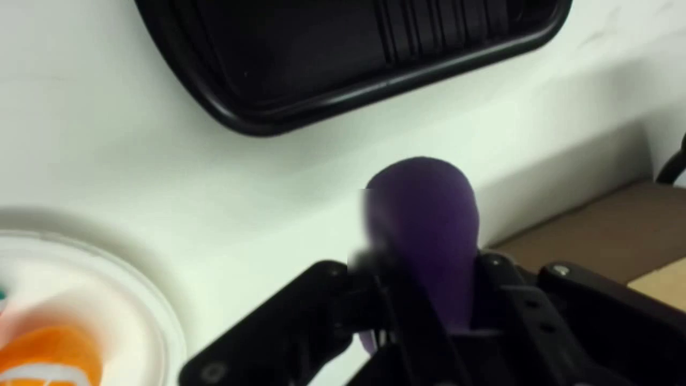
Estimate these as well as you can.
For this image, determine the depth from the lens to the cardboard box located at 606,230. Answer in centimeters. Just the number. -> 29
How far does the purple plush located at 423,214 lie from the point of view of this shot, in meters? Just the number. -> 0.13
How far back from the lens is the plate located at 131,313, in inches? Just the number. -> 10
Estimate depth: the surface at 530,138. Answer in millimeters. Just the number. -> 301
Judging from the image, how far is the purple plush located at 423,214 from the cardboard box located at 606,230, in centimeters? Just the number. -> 23
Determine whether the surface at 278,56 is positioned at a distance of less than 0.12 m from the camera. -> No
